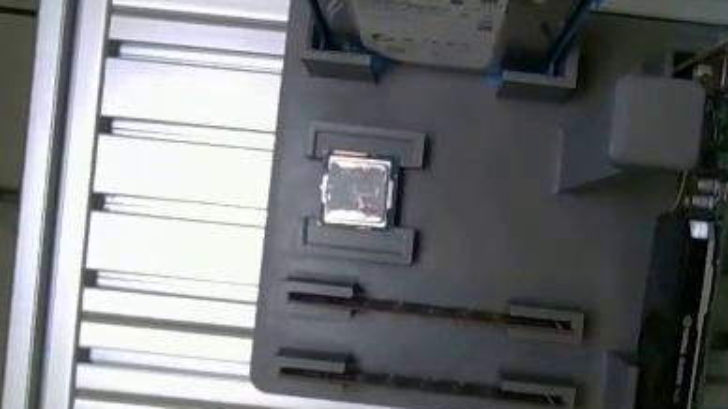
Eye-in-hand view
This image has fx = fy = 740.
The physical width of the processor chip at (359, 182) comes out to 36 mm.
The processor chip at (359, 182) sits 359 mm from the camera.
